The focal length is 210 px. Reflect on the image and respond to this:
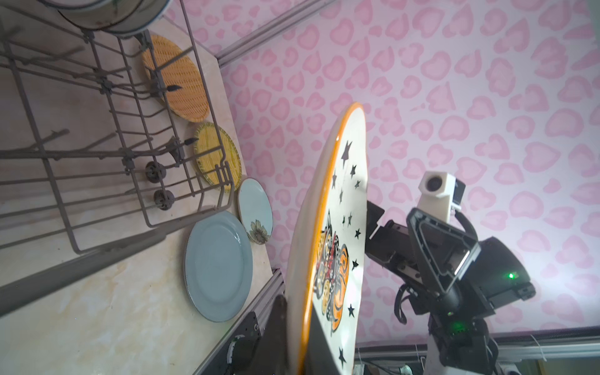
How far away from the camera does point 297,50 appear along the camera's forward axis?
0.68 metres

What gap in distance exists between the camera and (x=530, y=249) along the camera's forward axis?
551 millimetres

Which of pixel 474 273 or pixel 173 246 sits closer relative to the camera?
pixel 474 273

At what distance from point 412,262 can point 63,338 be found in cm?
41.0

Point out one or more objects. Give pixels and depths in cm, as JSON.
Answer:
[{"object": "pale blue-green plate", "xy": [255, 207], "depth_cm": 67.2}]

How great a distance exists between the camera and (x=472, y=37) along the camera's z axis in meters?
0.55

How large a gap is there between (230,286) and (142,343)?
0.20m

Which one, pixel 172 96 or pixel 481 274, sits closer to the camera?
pixel 481 274

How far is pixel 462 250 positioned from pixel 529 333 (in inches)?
25.37

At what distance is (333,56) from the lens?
65.3cm

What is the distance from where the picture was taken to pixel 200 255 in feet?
1.41

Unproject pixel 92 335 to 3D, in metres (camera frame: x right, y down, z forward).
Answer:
(-0.242, 0.168, 0.254)

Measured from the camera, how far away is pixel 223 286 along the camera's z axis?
1.534 feet

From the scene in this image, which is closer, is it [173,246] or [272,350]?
[272,350]

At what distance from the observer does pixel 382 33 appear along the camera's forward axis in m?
0.61

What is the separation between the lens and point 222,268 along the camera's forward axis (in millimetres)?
480

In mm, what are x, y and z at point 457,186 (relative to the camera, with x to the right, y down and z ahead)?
(217, -1, 274)

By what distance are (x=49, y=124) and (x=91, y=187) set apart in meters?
0.08
